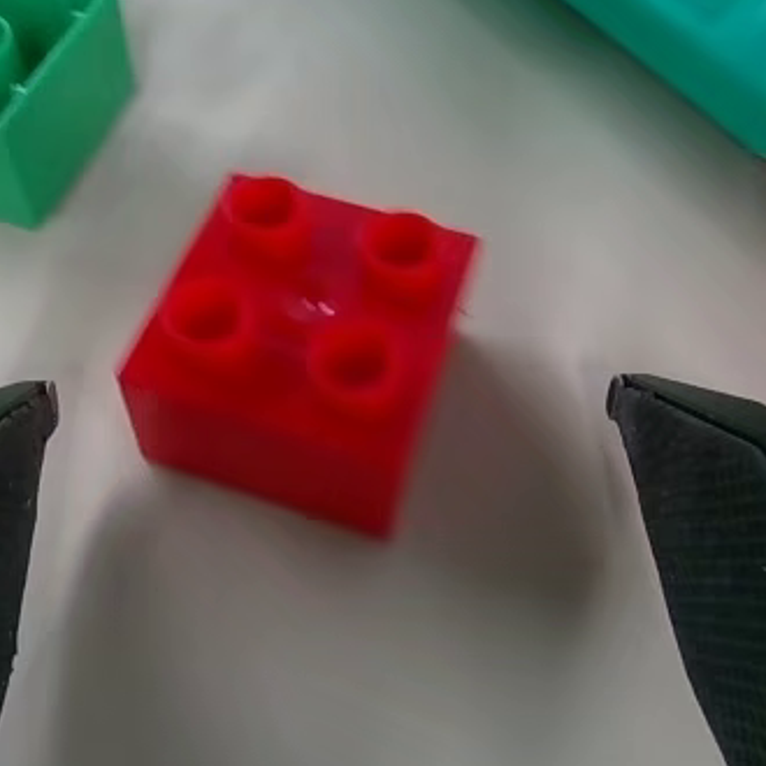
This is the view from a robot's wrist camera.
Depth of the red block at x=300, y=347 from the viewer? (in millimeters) 96
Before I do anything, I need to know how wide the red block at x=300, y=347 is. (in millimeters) 30
